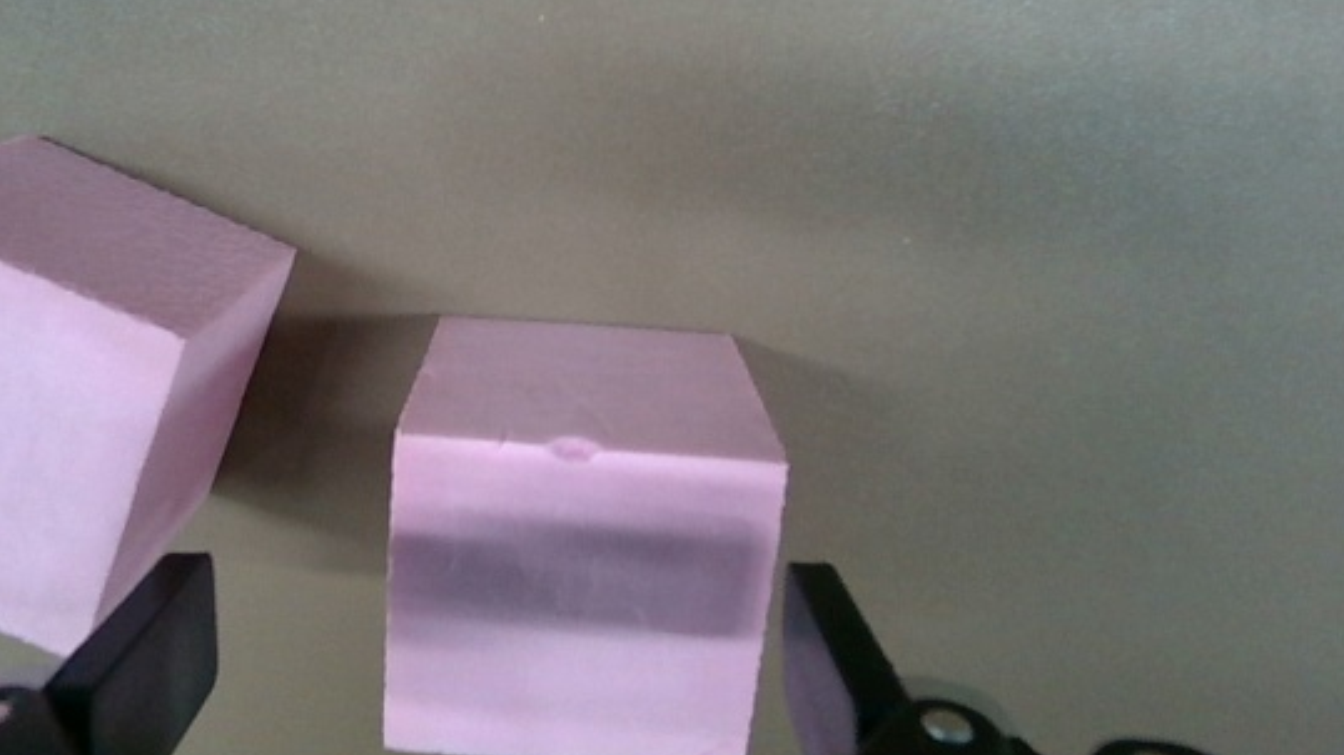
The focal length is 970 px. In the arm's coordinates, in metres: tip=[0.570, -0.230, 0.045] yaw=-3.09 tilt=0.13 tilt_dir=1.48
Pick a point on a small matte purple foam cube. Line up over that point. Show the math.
Small matte purple foam cube: at (589, 472)
Where the gripper would land: (500, 610)
Error right in the picture ~ 0.016 m
Error up in the picture ~ 0.029 m
Picture right, in the arm's axes = (cos(yaw), sin(yaw)) = (cos(-3.09), sin(-3.09)) = (-0.999, -0.052)
Picture up, in the arm's axes = (-sin(yaw), cos(yaw)) = (0.052, -0.999)
Move = error right * picture right + error up * picture up = 0.016 * (-0.999, -0.052) + 0.029 * (0.052, -0.999) = (-0.014, -0.030) m
Goal = tip + move = (0.570, -0.230) + (-0.014, -0.030) = (0.556, -0.260) m
Length of the move = sqrt((-0.014)**2 + (-0.030)**2) = 0.033 m
Lined up to begin with (within 0.02 m)? 0.033 >= 0.02, so no
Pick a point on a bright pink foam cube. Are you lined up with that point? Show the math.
Bright pink foam cube: at (23, 332)
Where the gripper would land: (500, 610)
Error right in the picture ~ -0.069 m
Error up in the picture ~ 0.053 m
Picture right, in the arm's axes = (cos(yaw), sin(yaw)) = (cos(-3.09), sin(-3.09)) = (-0.999, -0.052)
Picture up, in the arm's axes = (-sin(yaw), cos(yaw)) = (0.052, -0.999)
Move = error right * picture right + error up * picture up = -0.069 * (-0.999, -0.052) + 0.053 * (0.052, -0.999) = (0.072, -0.049) m
Goal = tip + move = (0.570, -0.230) + (0.072, -0.049) = (0.642, -0.279) m
Length of the move = sqrt(0.072**2 + (-0.049)**2) = 0.087 m
Lined up (within 0.02 m)? 0.087 >= 0.02, so no
